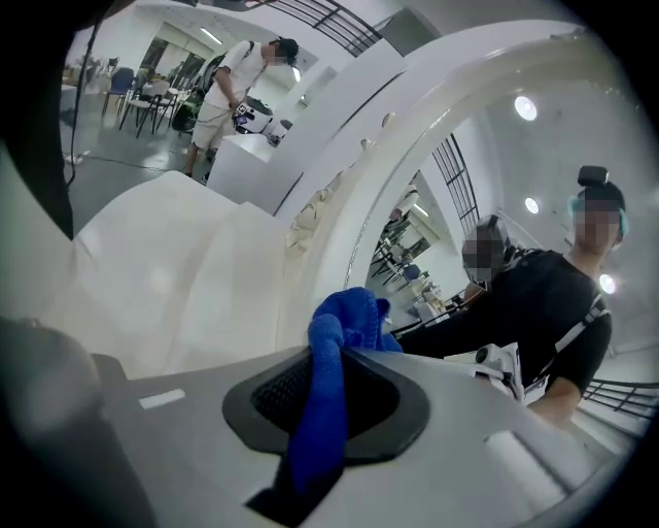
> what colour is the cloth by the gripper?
The cloth is blue.
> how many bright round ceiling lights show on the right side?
There are three bright round lights.
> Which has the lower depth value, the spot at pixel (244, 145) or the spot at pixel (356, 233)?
spot at pixel (356, 233)
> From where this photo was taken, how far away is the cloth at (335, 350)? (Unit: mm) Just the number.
94
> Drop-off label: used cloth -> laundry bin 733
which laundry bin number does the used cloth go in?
The used cloth goes in laundry bin 733.
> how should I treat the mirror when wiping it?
Wipe gently, don't press hard.
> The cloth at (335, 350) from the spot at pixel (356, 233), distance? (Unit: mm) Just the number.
128
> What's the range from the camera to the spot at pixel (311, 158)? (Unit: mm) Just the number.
946
